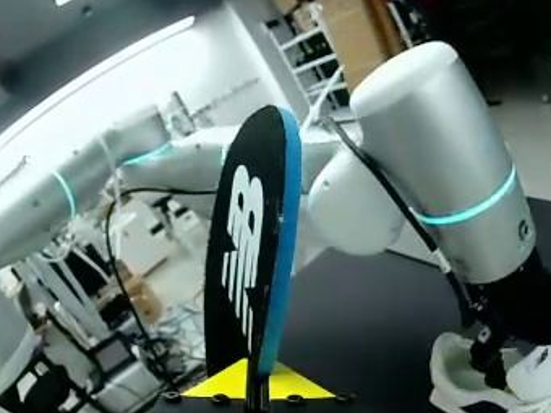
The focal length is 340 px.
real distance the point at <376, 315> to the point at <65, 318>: 200.0 cm.
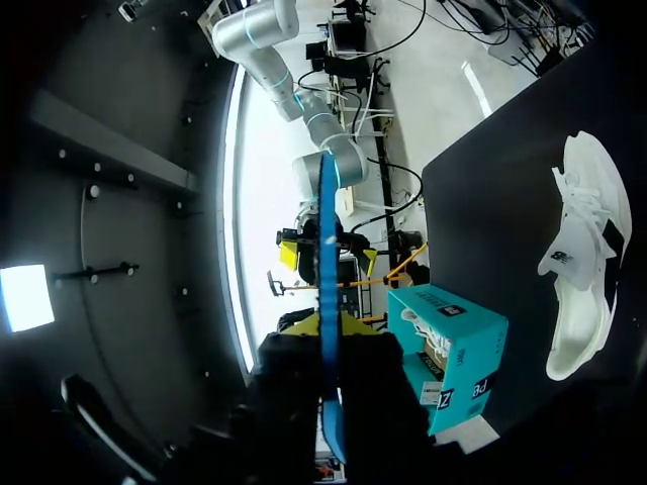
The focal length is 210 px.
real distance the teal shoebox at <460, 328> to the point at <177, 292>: 346.9 cm.
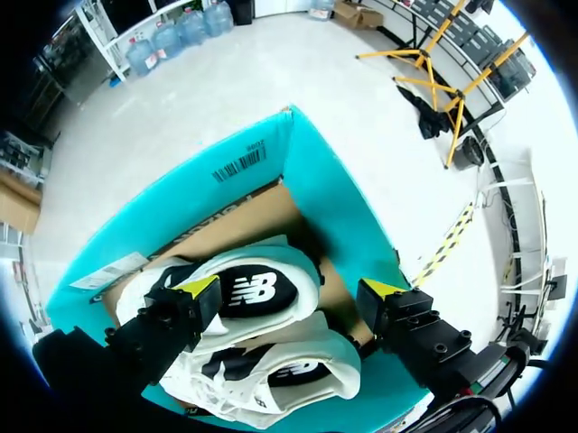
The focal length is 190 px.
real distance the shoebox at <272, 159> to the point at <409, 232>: 122.6 cm.
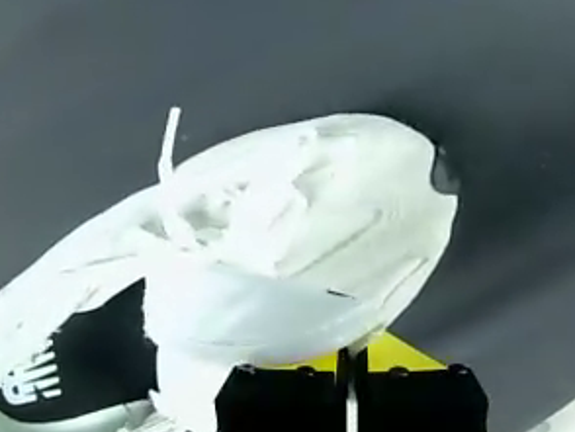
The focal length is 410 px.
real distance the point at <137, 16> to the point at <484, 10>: 17.8 cm.
